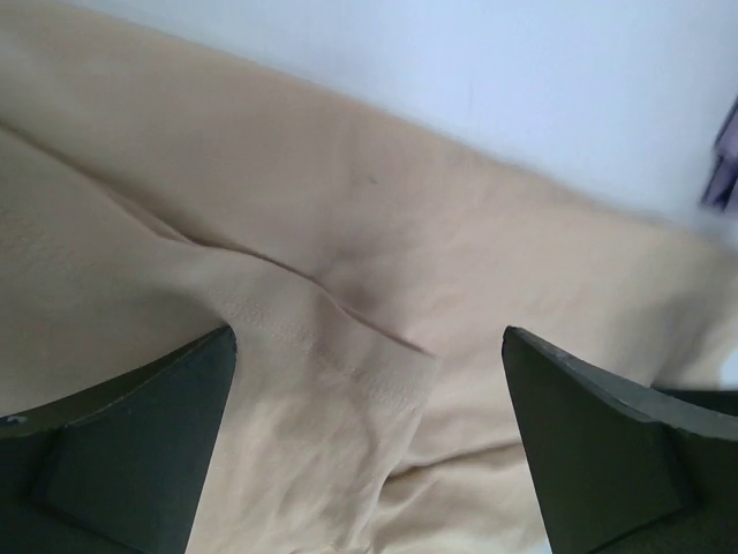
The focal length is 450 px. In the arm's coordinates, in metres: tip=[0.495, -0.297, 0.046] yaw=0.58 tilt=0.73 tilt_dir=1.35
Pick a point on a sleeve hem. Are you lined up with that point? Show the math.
Sleeve hem: pixel (346, 352)
Spot straight below the gripper: (330, 307)
Gap right in the picture ≈ 0.006 m
Gap up in the picture ≈ -0.020 m
Picture right, in the arm's axes = (cos(yaw), sin(yaw)) = (cos(0.58), sin(0.58)) = (0.836, 0.548)
Picture up, in the arm's axes = (-sin(yaw), cos(yaw)) = (-0.548, 0.836)
Move = gap right × picture right + gap up × picture up = 0.006 × (0.836, 0.548) + (-0.020) × (-0.548, 0.836) = (0.016, -0.013) m
New position = tip + move = (0.495, -0.297) + (0.016, -0.013) = (0.511, -0.310) m
Distance to move = √(0.016² + (-0.013)²) = 0.021 m
Lined up (within 0.02 m)? 0.021 ≥ 0.02, so no
